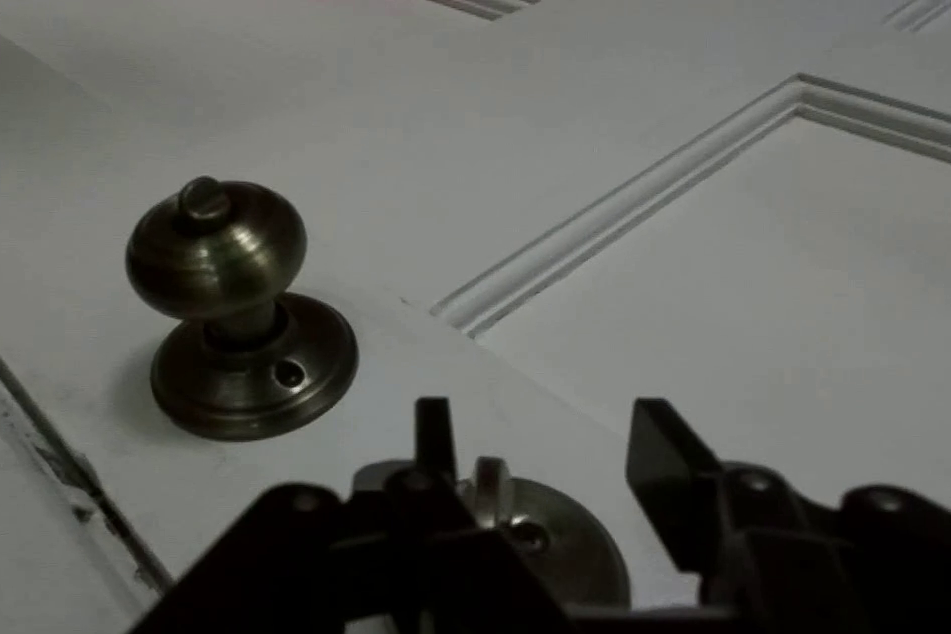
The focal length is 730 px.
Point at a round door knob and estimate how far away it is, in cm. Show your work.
Location: (256, 358)
Opposite edges: (176, 194), (283, 431)
Apparent span = √((283 − 176)² + (431 − 194)²) = 260 px
Real span ≈ 7.7 cm
Distance from the camera = focal length × real span ÷ apparent span = 730 × 7.7 ÷ 260 = 21.6 cm
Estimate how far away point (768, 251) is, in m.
0.320
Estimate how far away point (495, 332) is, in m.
0.288
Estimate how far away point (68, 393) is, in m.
0.245
